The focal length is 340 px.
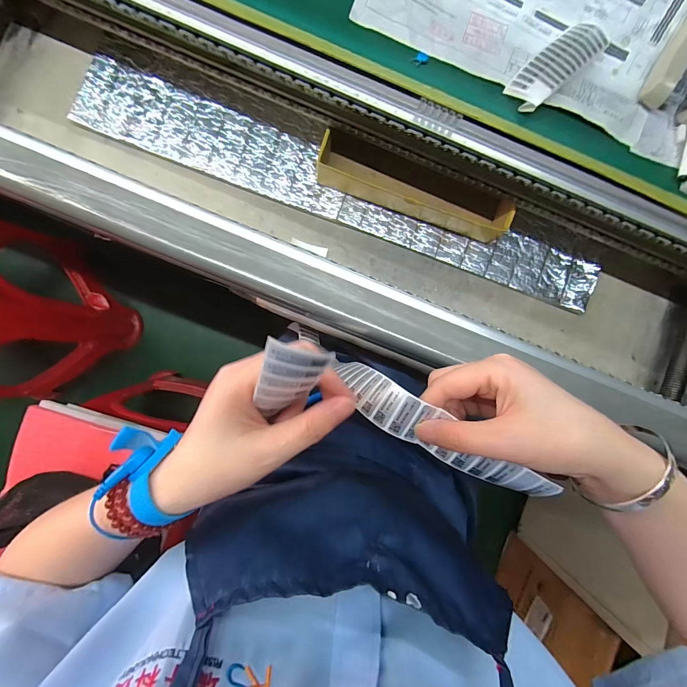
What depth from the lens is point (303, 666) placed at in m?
0.19

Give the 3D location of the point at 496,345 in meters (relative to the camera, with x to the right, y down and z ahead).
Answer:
(0.139, 0.001, 0.313)

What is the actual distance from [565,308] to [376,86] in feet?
1.07

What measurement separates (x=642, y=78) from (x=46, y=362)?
1313 millimetres

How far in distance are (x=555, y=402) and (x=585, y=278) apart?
0.31 metres

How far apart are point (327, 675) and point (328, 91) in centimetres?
43.6

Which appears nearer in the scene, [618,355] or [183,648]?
[183,648]

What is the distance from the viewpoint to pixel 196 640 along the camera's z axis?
177 mm

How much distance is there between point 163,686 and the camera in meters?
0.16

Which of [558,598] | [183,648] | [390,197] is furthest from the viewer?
[558,598]

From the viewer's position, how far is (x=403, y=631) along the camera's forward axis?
0.721 feet

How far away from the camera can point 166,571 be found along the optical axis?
0.23 metres

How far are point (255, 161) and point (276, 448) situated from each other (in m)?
0.35

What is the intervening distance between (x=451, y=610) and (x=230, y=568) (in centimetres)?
12.8

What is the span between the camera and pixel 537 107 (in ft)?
0.99

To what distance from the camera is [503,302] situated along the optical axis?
428mm

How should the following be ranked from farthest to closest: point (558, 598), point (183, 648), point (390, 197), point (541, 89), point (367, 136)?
point (558, 598), point (390, 197), point (367, 136), point (541, 89), point (183, 648)

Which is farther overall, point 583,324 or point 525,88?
point 583,324

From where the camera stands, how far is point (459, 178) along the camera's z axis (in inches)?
14.06

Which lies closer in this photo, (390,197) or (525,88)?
(525,88)

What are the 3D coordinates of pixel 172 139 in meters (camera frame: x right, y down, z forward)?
(-0.198, -0.236, 0.398)

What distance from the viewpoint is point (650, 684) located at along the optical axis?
227 millimetres

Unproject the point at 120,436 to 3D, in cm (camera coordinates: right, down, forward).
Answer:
(-13.3, 5.6, 20.5)
